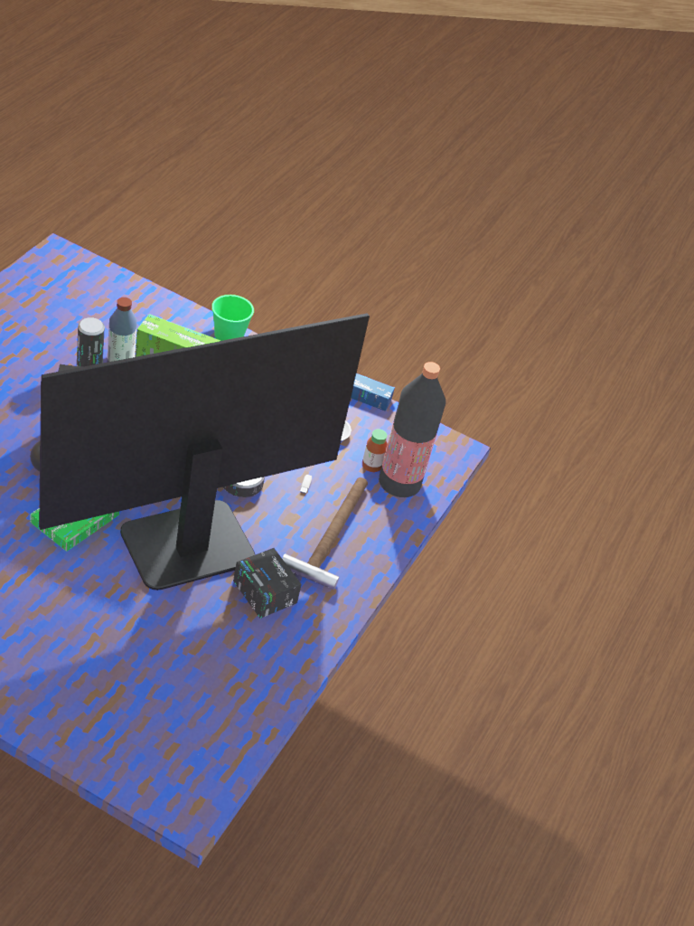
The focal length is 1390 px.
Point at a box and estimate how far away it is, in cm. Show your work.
Position in the image: (267, 582)
Endpoints: (249, 557), (285, 607)
Span in pixels = √((285 − 249)² + (607 − 557)²) = 62 px
True span ≈ 11.2 cm
Distance = focal length × true span / span in pixels = 1390 × 11.2 / 62 = 251.1 cm
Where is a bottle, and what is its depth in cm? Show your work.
Position in the image: (413, 434)
Endpoints: (393, 423), (435, 435)
Span in pixels = √((435 − 393)² + (435 − 423)²) = 44 px
True span ≈ 8.5 cm
Distance = focal length × true span / span in pixels = 1390 × 8.5 / 44 = 268.5 cm
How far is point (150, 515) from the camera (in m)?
2.62
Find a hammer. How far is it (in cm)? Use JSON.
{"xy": [327, 542], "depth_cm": 262.5}
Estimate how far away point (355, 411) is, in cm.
292.9
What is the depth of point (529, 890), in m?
2.98
